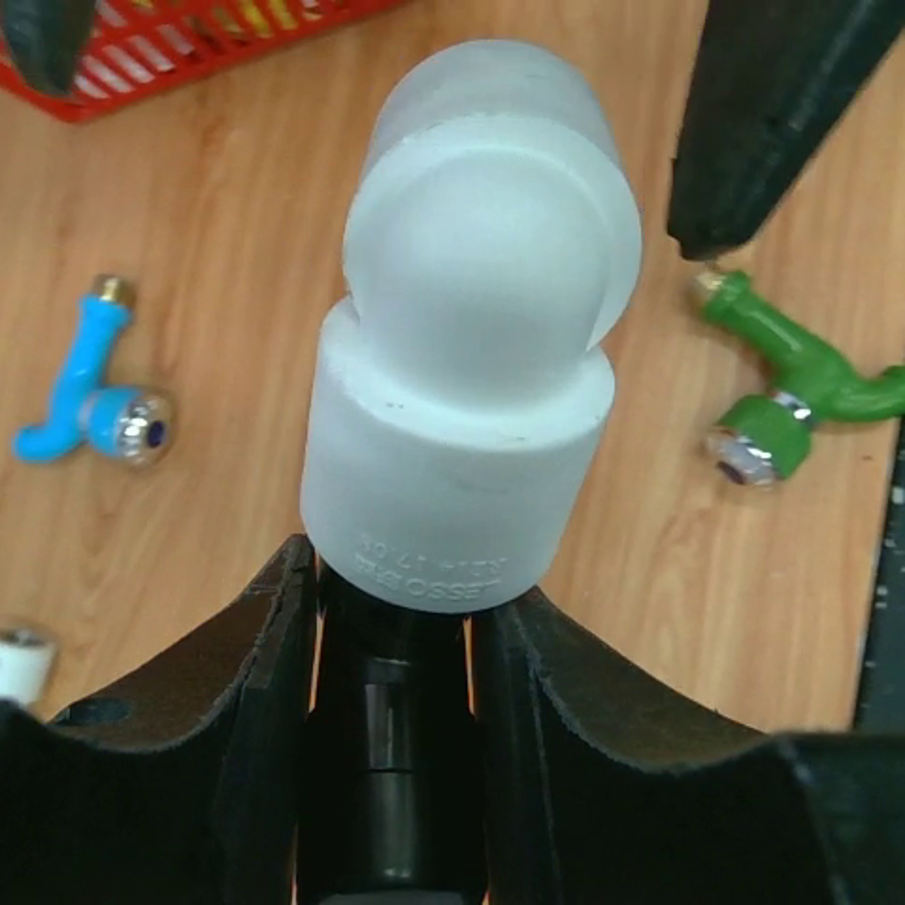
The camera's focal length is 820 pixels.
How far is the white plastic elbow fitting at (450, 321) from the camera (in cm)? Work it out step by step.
True size ≈ 3.0 cm
Edges: (346, 297), (605, 358)
Apparent size = sqrt((605 - 346)^2 + (358 - 297)^2) = 266 px
Distance = focal length * true size / apparent size = 820 * 3.0 / 266 = 9.2 cm
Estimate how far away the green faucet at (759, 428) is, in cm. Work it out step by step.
True size ≈ 7.3 cm
Edges: (731, 480), (813, 333)
Apparent size = sqrt((813 - 731)^2 + (480 - 333)^2) = 168 px
Distance = focal length * true size / apparent size = 820 * 7.3 / 168 = 35.6 cm
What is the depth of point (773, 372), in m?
0.370
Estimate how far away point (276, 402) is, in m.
0.424
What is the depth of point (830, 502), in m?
0.359
